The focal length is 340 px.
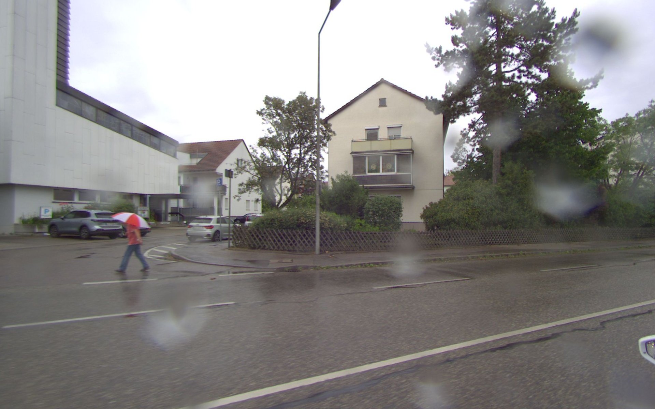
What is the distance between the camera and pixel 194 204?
4445 centimetres

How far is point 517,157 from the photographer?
65.4 ft

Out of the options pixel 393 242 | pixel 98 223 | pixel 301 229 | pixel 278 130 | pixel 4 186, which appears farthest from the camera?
pixel 4 186

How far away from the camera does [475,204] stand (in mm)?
16987

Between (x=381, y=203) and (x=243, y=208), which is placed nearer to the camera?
(x=381, y=203)

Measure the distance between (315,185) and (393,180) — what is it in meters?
13.8

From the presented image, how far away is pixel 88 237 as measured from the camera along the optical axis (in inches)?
721

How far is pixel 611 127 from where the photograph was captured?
2226 cm

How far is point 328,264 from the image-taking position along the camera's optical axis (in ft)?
35.0

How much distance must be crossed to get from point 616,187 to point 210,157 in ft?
136

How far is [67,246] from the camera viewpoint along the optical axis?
46.4 ft

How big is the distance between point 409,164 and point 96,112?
2482cm

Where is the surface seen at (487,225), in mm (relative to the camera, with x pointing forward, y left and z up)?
(17484, -8208, -921)

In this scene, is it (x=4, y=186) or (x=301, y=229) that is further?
(x=4, y=186)

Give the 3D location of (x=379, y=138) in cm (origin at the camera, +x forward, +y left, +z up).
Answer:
(2573, -379, 506)

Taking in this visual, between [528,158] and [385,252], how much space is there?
12707 mm

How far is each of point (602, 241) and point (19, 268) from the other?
26325 millimetres

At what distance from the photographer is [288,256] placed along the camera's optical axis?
1169 centimetres

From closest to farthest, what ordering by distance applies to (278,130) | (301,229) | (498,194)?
(301,229)
(278,130)
(498,194)

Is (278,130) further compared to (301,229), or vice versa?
(278,130)

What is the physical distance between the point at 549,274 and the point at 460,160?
569 inches

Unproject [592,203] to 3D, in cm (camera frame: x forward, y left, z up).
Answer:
(2156, -1682, 20)

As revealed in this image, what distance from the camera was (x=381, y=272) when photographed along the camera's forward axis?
15937 millimetres
